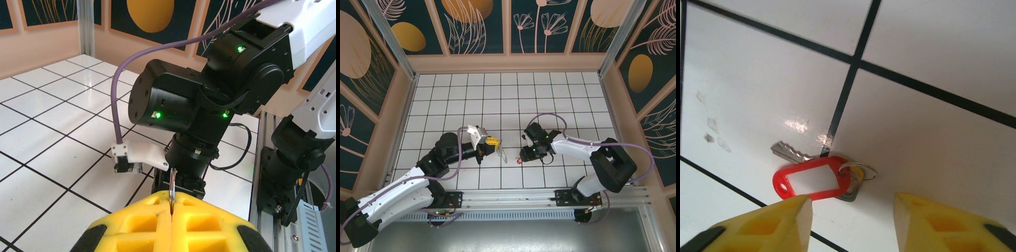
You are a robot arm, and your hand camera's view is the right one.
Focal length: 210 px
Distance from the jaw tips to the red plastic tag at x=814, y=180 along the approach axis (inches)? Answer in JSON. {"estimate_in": 0.8}
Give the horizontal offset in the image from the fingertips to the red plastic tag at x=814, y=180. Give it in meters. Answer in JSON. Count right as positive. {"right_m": -0.020}
